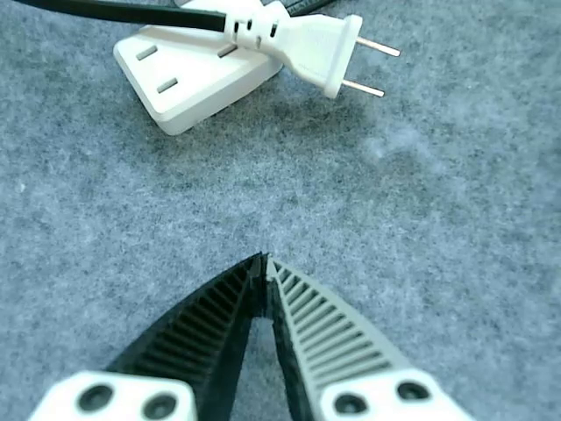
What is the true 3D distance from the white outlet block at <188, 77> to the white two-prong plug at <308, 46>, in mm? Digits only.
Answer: 38
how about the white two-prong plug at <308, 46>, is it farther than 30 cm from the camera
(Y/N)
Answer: N
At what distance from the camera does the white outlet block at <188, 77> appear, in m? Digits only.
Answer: 0.123
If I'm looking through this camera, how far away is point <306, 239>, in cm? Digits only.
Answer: 13.1
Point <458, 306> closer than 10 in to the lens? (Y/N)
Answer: Y
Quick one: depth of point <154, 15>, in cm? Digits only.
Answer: 12.2
